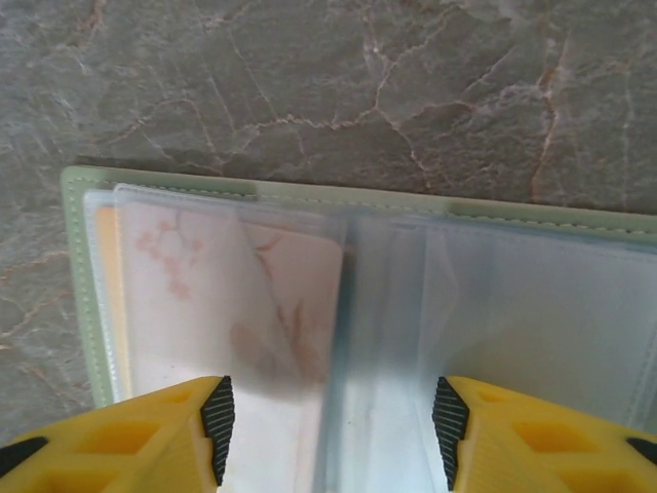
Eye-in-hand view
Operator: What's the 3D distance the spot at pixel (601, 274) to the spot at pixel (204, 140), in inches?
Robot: Close to 3.6 inches.
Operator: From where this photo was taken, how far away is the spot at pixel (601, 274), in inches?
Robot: Its depth is about 3.1 inches.
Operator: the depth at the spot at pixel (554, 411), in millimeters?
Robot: The depth is 71 millimeters.
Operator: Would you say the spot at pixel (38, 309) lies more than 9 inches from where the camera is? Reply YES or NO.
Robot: NO
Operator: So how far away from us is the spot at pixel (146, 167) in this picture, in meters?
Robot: The spot at pixel (146, 167) sits about 0.103 meters away.
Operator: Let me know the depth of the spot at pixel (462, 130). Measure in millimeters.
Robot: I'd estimate 80 millimeters.
